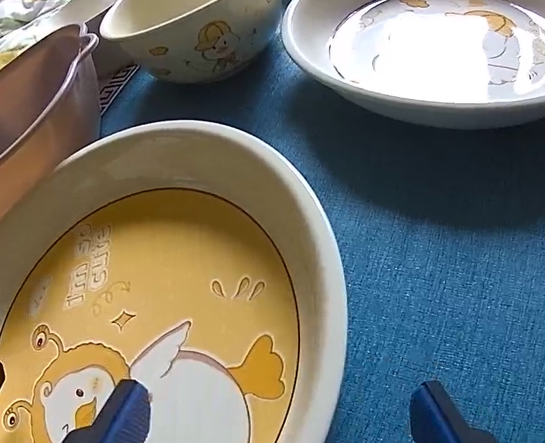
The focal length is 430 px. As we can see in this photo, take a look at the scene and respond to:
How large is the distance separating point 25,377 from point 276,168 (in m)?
0.150

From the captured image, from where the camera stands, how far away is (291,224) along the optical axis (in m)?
0.143

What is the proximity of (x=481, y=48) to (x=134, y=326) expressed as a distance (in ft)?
0.712

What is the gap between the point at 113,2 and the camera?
0.330 meters

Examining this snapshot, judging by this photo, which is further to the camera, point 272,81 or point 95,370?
point 272,81

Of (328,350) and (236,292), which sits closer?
(328,350)

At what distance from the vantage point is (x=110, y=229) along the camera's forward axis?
20.0cm

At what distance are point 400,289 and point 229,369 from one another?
0.065 meters

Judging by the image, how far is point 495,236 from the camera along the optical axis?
14.4 centimetres

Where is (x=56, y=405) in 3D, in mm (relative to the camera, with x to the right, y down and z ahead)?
(-94, 76, 156)

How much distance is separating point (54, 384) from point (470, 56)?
0.835ft

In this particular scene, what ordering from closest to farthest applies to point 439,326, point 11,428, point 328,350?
point 328,350, point 439,326, point 11,428

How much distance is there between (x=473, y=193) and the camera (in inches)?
6.16

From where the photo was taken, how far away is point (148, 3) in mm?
263

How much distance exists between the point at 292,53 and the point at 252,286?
0.362 ft

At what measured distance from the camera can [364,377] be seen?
0.429 feet

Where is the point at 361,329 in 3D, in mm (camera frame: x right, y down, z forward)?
(30, 36, 141)

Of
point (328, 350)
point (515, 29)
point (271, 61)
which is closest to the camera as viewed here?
point (328, 350)

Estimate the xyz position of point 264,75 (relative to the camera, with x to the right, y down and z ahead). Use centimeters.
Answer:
(-0.5, -8.5, 24.1)

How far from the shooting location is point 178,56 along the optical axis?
0.717 feet

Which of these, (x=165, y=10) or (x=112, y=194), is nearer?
(x=112, y=194)

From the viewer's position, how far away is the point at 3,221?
7.62 inches

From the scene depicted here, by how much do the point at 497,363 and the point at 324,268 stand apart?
0.216 ft
